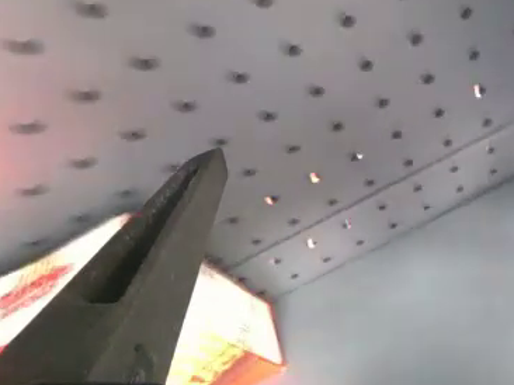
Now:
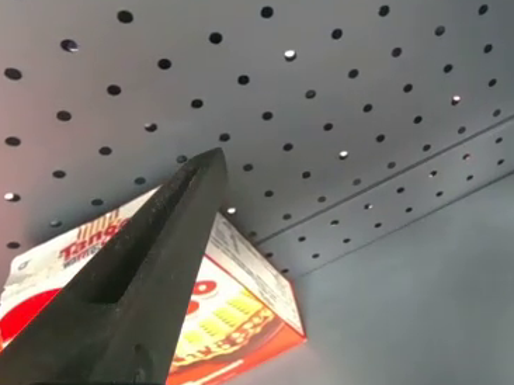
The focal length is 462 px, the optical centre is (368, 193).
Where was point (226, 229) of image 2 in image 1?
hidden
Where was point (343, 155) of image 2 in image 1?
[316, 176]
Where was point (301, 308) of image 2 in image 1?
[280, 332]
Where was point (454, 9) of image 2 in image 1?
[433, 14]
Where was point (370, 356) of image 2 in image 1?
out of view
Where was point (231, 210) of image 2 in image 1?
hidden
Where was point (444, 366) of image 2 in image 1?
out of view
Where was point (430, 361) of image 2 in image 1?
out of view
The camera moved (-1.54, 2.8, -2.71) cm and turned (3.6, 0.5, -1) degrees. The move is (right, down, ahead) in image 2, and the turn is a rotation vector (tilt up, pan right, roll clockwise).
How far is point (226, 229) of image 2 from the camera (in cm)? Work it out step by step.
Same point in image 1: hidden, so can't triangulate
Estimated depth ≈ 25.2 cm
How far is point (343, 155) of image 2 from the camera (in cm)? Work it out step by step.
Same point in image 1: (316, 176)
Lens distortion: small
Corrected for the turn = (316, 176) rotated by (-3.6, -0.5, 1) degrees = (312, 204)
Disparity in y = 204 − 155 = 49 px
Pixels from centre = 204 − 193 = 11 px
Depth = (focal length × move down − pixels from centre × move ahead) / disparity = (462 × 2.8 − 11 × (-2.71)) / 49 = (1293.6 − (-29.81)) / 49 = 1323.41 / 49 = 27.0 cm
